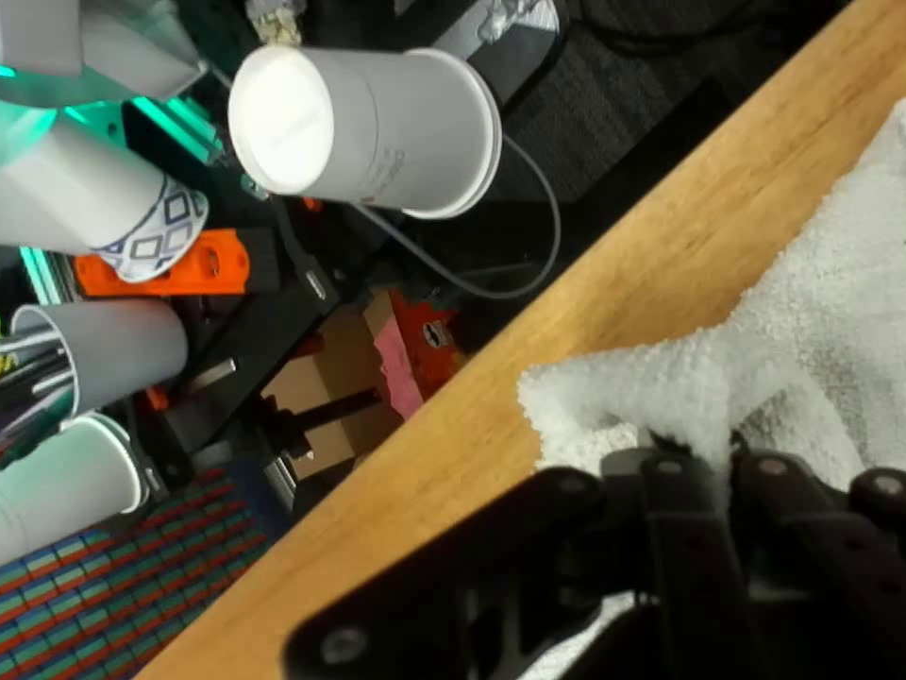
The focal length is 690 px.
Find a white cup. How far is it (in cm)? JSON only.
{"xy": [364, 114], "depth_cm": 29.5}
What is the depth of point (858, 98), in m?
0.184
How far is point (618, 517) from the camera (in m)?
0.122
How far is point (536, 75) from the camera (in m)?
0.365
